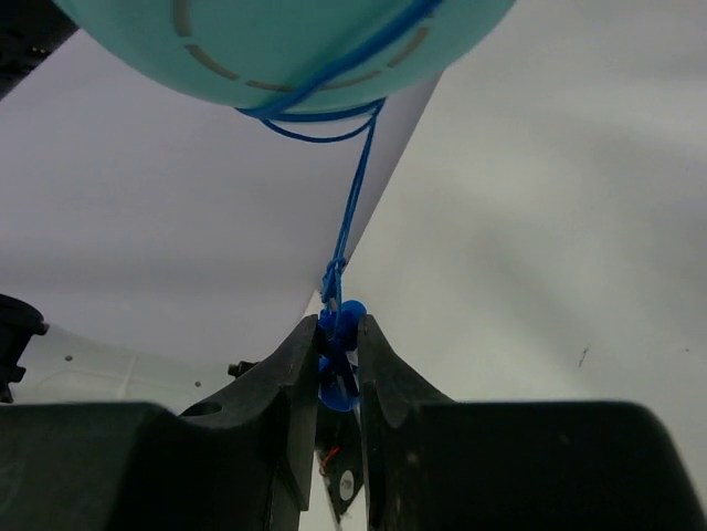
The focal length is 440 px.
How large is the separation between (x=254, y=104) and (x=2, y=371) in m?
0.426

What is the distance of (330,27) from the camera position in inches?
3.09

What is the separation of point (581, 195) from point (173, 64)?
307mm

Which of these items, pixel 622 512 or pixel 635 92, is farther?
pixel 635 92

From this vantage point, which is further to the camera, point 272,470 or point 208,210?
point 208,210

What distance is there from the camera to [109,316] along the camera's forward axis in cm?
71.9

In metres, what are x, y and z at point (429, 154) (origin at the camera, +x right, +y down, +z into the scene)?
(0.094, -0.146, 0.558)

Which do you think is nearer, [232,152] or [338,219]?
[232,152]

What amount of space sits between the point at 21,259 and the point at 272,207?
0.371 m

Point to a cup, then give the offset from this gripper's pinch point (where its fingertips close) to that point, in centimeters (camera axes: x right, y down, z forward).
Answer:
[287, 44], offset (-0.7, -6.1, -6.9)

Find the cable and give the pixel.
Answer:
[349, 216]

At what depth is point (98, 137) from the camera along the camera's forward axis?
597 mm

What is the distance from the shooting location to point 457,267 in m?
0.426

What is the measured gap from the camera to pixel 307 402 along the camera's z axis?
3.84 inches

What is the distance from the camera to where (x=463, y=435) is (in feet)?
0.104

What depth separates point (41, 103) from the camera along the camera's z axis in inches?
21.71

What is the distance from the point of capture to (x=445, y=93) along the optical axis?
1.869 feet

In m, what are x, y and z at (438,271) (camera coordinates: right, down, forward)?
(0.086, 0.003, 0.456)

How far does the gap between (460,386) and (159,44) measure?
346 mm
